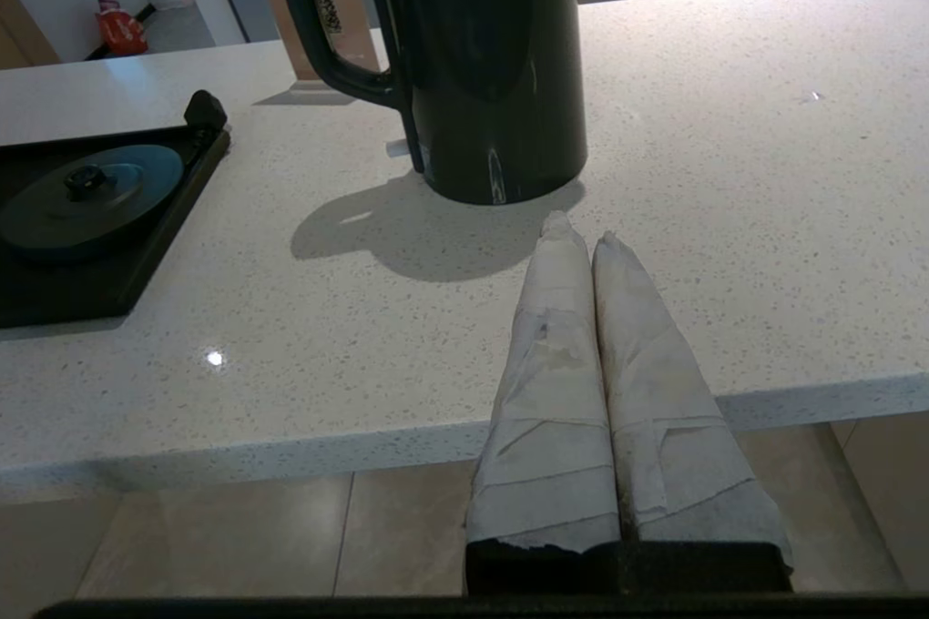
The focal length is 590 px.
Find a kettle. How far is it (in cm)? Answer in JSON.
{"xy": [490, 76], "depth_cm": 38.2}
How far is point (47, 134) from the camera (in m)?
0.592
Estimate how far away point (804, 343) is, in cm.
33.3
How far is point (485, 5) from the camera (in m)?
0.352
